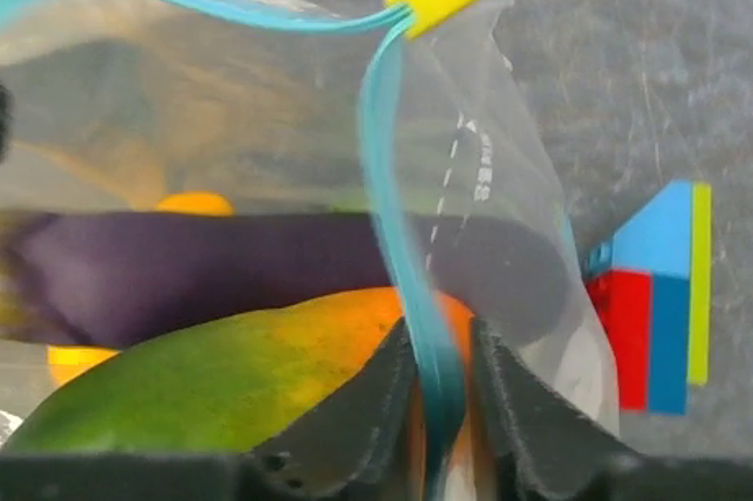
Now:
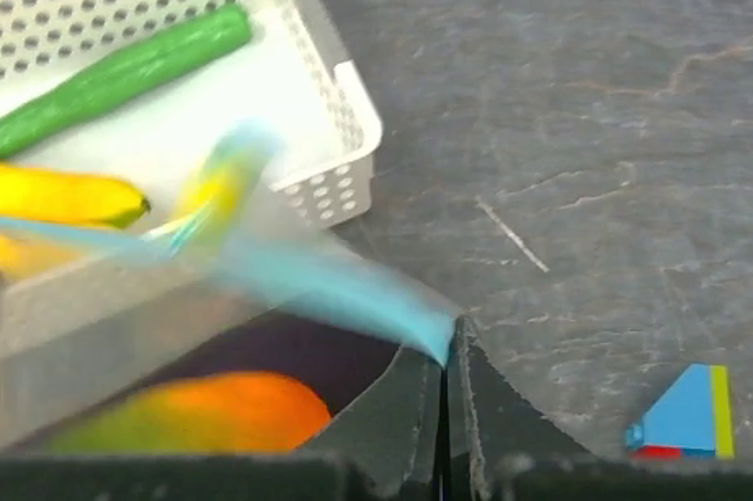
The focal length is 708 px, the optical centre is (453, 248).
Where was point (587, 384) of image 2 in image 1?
[550, 199]
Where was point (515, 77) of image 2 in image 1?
out of view
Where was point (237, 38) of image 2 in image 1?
out of view
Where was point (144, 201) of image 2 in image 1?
out of view
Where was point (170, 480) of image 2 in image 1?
on the gripper
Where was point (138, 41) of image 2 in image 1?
out of view
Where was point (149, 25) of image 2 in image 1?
out of view
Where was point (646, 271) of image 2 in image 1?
[626, 78]
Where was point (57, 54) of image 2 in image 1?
out of view
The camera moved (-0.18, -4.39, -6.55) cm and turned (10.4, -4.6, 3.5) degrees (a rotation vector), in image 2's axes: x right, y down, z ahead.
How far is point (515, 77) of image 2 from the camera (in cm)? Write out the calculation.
In image 1: out of view, so can't triangulate
Depth ≈ 51.6 cm
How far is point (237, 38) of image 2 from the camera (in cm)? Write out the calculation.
In image 1: out of view, so can't triangulate
Depth ≈ 50.2 cm
